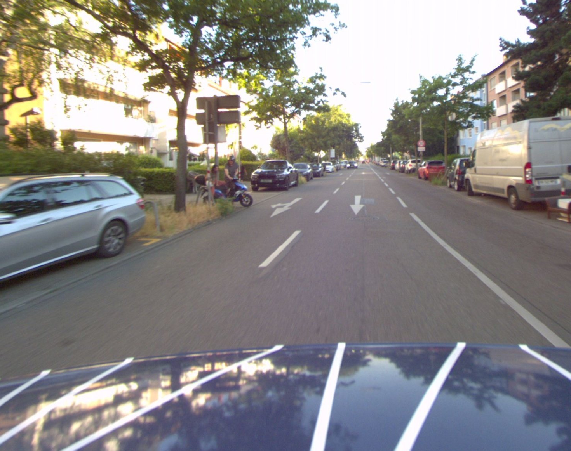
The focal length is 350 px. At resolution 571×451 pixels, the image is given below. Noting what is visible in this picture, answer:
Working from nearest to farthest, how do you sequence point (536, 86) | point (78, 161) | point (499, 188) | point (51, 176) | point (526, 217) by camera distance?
point (526, 217) → point (499, 188) → point (51, 176) → point (78, 161) → point (536, 86)

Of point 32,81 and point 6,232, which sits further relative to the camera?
point 32,81

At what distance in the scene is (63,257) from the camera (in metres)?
6.03

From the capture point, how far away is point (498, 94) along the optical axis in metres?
36.7

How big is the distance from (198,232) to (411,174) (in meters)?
28.7

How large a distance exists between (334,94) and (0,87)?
18.1 meters

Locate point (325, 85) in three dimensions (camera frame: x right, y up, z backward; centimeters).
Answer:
(303, 1017, -2434)

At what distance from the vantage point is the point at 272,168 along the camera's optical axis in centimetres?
2149

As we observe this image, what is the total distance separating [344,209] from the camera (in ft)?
39.0

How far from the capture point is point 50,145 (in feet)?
46.2

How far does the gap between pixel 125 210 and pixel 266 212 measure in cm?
548

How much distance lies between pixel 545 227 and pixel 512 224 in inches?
29.5

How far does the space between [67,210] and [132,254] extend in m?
1.46

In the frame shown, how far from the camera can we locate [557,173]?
854 cm

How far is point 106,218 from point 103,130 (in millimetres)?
17586

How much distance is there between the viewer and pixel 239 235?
8.84 metres

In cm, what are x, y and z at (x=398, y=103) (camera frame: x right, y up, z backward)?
(1117, 1184, -3181)

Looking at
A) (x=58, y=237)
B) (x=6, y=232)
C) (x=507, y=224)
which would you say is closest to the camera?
(x=6, y=232)

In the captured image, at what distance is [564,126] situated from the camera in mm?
8375

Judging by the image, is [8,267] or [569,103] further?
[569,103]

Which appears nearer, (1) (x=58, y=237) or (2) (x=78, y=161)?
(1) (x=58, y=237)

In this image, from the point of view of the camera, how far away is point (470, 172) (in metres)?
13.2

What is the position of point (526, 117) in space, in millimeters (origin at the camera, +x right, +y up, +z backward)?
(13443, 5864, -17043)
